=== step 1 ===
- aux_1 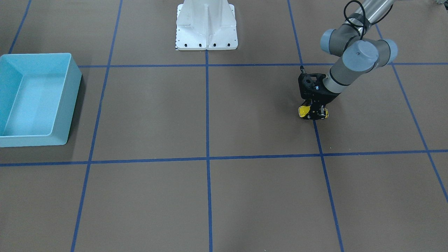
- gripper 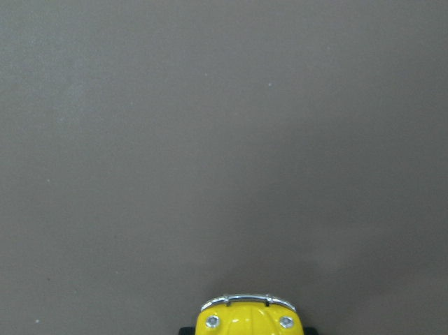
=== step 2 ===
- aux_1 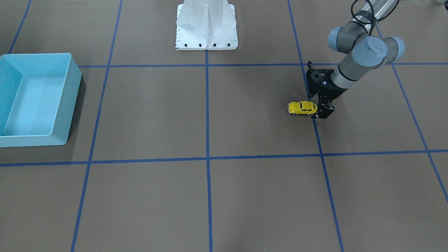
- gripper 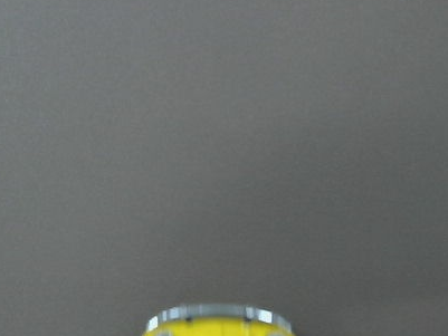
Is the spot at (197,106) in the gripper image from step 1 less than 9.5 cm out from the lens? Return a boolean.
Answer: false
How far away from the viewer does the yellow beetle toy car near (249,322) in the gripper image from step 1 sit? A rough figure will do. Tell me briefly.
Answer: 13 cm.
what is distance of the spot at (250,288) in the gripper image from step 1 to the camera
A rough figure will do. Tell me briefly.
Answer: Roughly 16 cm.
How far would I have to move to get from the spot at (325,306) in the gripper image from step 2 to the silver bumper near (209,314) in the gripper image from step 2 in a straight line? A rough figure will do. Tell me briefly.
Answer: I'd say 4 cm.
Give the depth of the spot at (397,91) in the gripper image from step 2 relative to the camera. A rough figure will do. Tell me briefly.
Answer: Maybe 18 cm.
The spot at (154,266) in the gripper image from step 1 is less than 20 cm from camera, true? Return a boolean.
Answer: true
